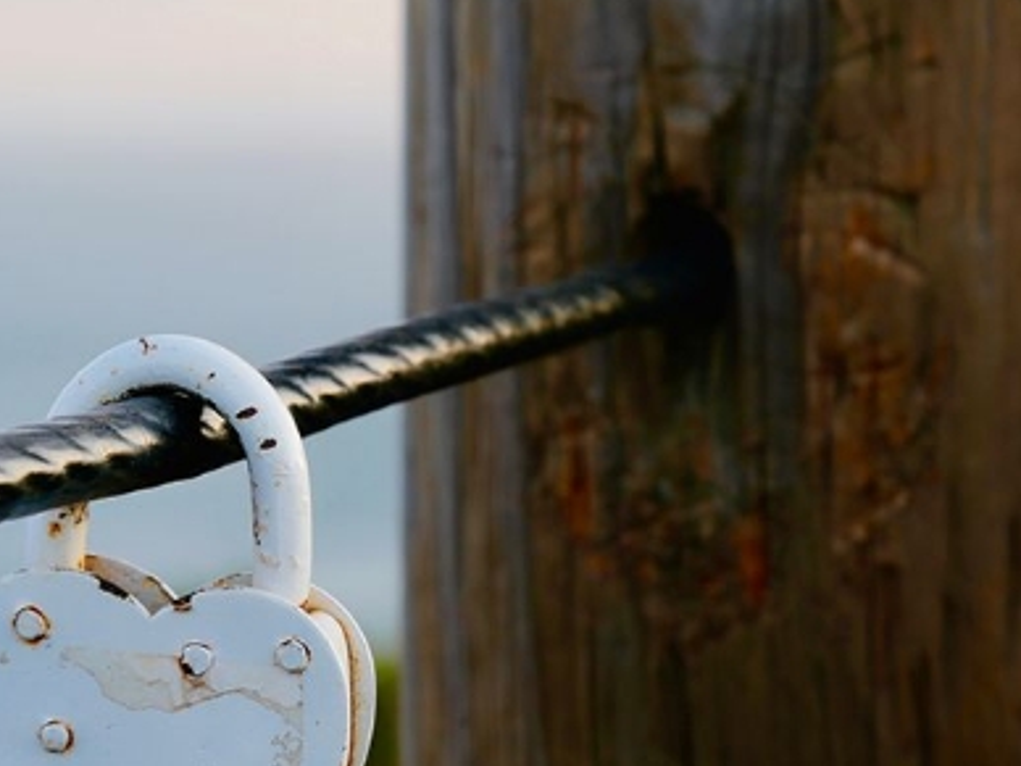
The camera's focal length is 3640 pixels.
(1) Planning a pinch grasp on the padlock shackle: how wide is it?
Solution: Close to 4 centimetres.
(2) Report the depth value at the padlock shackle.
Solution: Maybe 47 centimetres.
